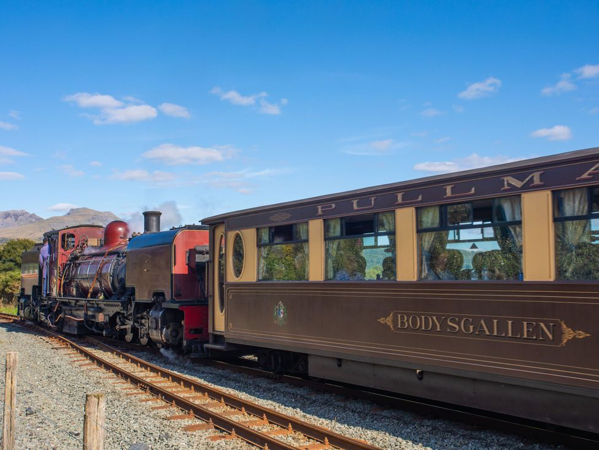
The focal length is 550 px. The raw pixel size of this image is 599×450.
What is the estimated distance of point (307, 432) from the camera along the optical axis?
635 cm

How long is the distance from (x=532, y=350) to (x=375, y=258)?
229 centimetres

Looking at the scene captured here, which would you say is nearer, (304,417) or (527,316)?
(527,316)

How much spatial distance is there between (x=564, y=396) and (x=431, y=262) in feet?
6.49

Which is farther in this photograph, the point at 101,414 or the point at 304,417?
the point at 304,417

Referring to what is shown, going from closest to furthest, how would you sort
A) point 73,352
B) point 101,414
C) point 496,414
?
point 101,414, point 496,414, point 73,352

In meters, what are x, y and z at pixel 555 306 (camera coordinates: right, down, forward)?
(2.49, 0.79, 5.35)

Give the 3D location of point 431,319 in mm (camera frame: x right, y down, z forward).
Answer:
(1534, 1105, 6406)

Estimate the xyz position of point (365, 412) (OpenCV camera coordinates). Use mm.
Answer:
(867, 2463, 7219)

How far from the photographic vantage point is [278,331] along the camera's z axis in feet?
28.6

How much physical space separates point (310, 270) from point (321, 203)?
39.9 inches

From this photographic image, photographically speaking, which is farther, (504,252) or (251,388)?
(251,388)

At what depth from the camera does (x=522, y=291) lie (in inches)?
220

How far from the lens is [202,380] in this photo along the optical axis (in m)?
9.80

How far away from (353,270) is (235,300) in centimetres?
298

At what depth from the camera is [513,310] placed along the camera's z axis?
5656 millimetres

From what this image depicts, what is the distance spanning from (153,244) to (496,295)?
873 cm

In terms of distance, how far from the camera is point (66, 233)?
18641mm

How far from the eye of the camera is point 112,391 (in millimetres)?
9023

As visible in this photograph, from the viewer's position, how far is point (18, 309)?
22.5 m

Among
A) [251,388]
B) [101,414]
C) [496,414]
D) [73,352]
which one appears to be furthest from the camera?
[73,352]

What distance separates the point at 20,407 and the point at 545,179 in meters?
7.79

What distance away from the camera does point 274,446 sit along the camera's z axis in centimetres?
587
